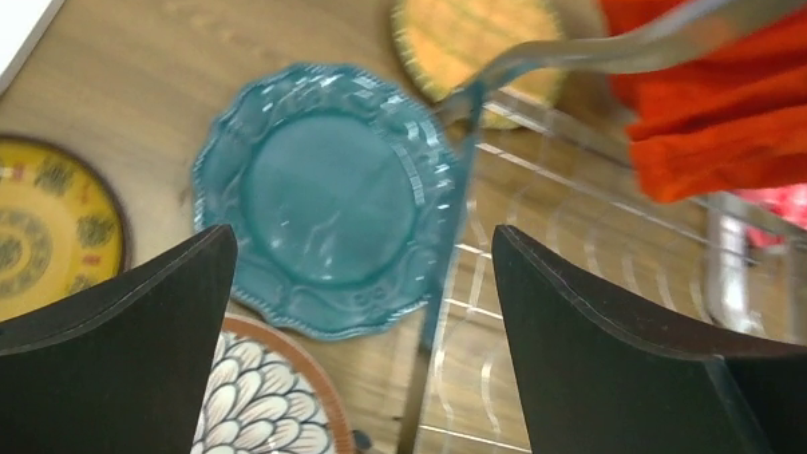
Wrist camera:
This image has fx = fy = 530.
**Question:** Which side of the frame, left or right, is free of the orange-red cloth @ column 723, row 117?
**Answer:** left

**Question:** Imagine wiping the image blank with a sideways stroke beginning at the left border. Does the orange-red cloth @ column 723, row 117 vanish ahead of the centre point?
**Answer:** no

